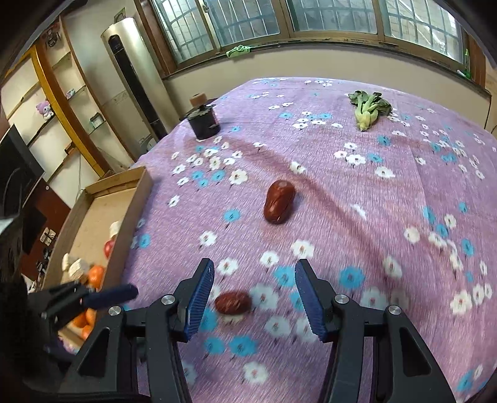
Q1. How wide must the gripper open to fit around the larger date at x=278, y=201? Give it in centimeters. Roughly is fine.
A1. 3 centimeters

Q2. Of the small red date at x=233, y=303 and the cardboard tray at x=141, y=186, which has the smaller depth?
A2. The small red date sits closer.

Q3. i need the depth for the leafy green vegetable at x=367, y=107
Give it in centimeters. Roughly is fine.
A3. Close to 27 centimeters.

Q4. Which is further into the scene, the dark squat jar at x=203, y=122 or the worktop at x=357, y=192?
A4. The dark squat jar lies farther out.

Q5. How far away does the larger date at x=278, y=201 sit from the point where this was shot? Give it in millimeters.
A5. The larger date at x=278, y=201 sits about 185 millimeters away.

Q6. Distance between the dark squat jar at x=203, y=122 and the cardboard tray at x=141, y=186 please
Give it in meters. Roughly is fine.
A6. 0.17 meters or so.

